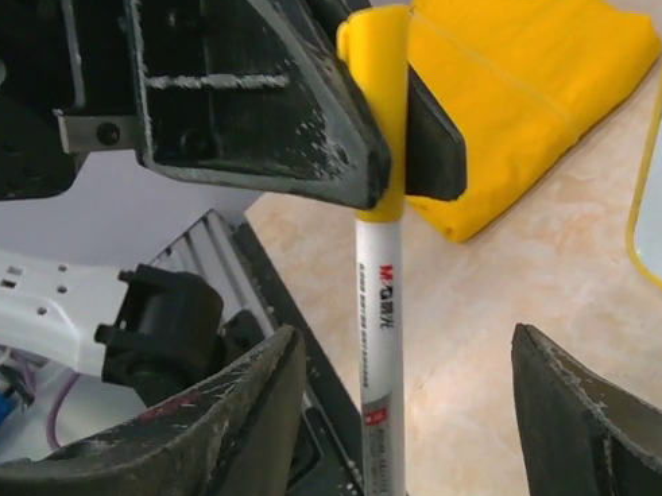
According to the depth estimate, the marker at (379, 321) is 4.9 in from the camera.
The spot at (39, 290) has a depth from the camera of 16.2 in.
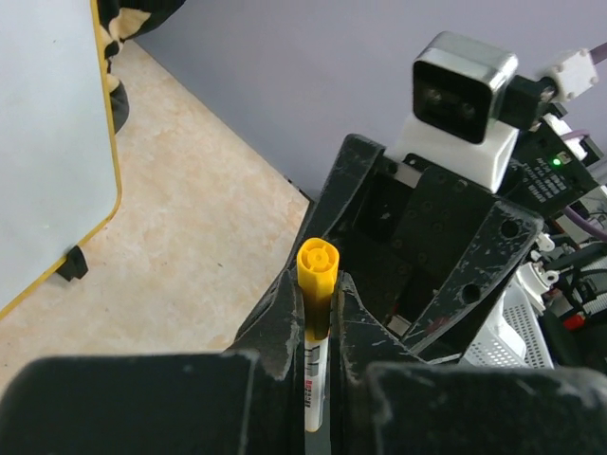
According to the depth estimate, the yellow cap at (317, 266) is 4.6 in from the camera.
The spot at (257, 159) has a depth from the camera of 28.9 in.
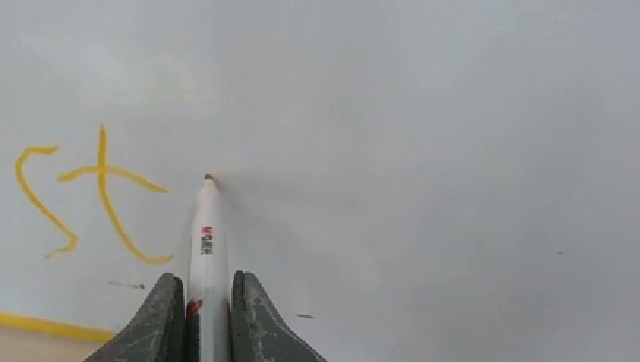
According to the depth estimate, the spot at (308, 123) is 7.9 in from the camera.
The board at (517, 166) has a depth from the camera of 7.8 in.
